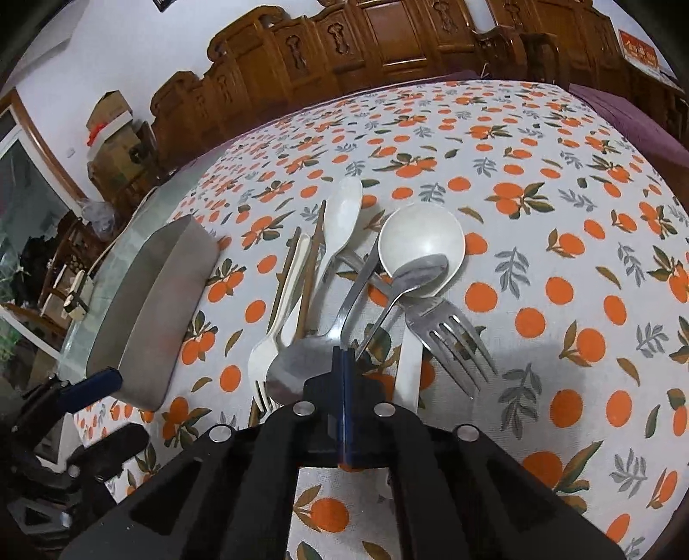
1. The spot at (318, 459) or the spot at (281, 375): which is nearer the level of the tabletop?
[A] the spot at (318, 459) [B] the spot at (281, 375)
B
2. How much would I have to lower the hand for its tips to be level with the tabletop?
2 centimeters
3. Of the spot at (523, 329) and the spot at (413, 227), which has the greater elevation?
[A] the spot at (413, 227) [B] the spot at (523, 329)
A
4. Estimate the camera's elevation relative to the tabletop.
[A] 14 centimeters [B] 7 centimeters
A
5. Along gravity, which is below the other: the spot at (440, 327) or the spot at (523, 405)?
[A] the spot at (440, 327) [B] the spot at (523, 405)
B
